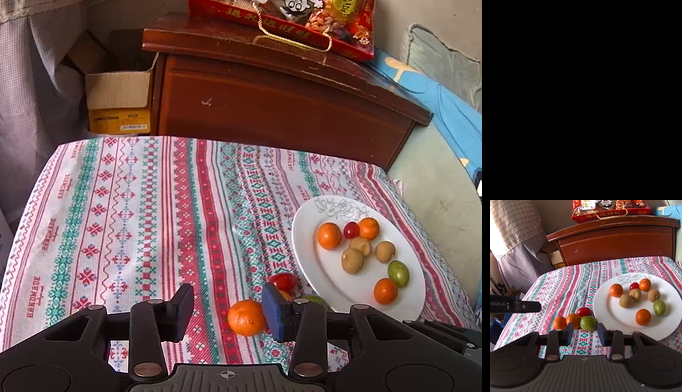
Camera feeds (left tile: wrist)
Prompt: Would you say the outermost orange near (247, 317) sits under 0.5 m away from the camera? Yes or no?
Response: Yes.

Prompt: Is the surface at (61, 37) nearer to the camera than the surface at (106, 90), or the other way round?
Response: The surface at (61, 37).

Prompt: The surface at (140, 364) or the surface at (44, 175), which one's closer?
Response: The surface at (140, 364).

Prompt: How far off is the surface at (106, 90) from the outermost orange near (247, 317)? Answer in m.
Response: 0.45 m.

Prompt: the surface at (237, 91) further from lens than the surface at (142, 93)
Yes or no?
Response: No.

